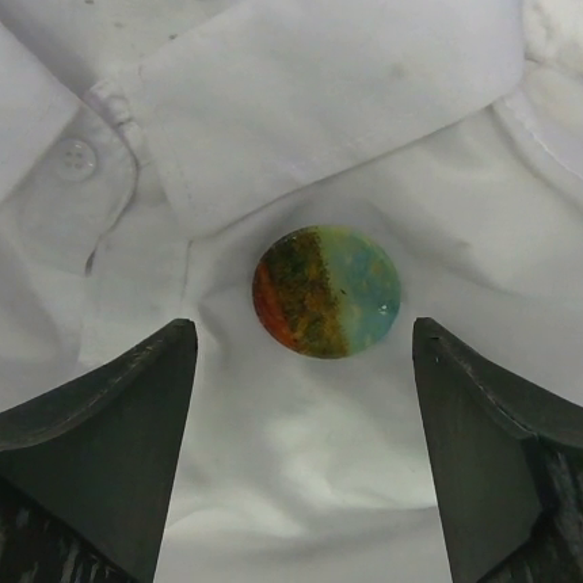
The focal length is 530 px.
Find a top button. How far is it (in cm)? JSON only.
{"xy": [73, 155], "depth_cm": 15.4}
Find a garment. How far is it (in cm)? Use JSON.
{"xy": [309, 80], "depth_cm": 14.1}
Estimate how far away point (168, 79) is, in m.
0.143
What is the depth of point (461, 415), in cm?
9.7
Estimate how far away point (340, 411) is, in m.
0.179
